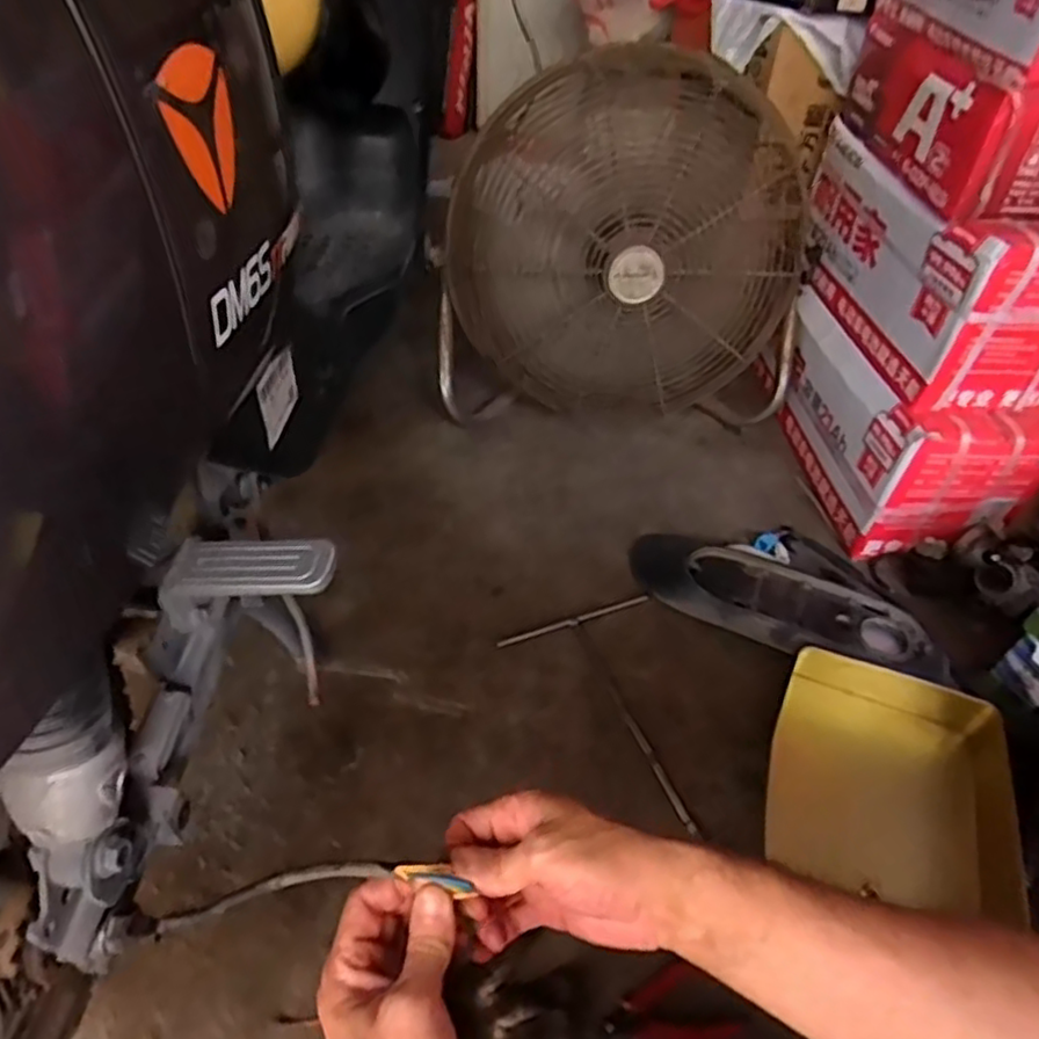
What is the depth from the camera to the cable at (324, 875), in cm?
39.6
